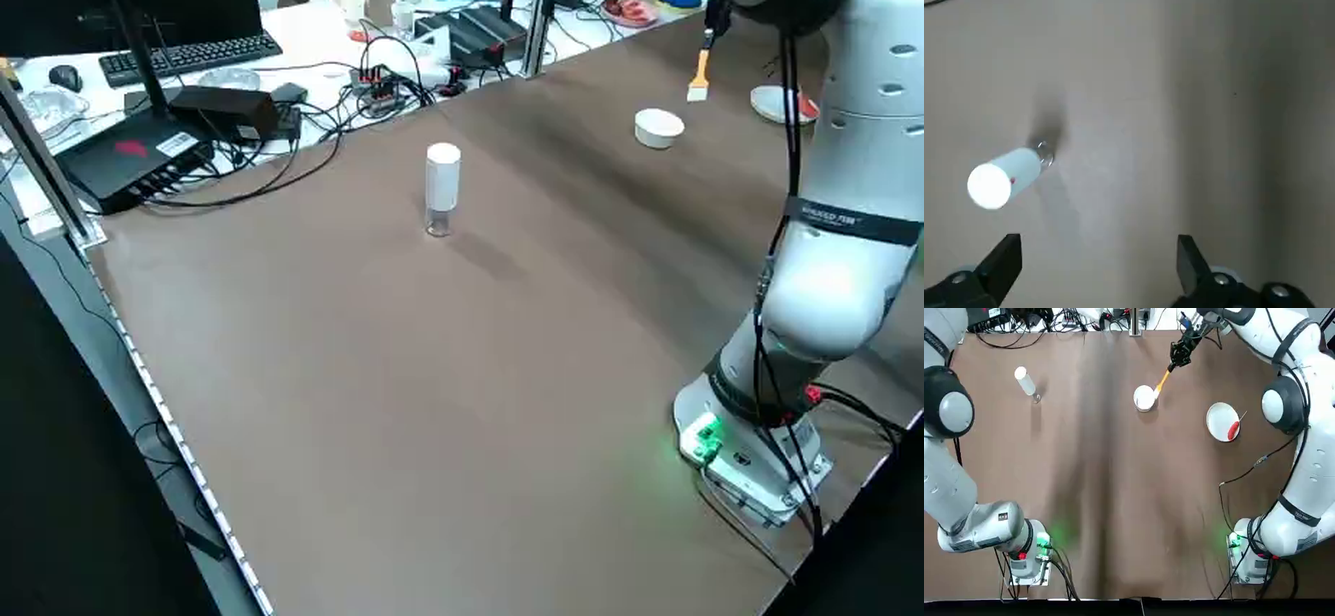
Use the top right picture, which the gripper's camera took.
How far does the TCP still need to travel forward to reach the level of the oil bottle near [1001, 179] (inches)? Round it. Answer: 8 in
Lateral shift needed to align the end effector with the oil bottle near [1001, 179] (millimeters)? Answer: Left by 145 mm
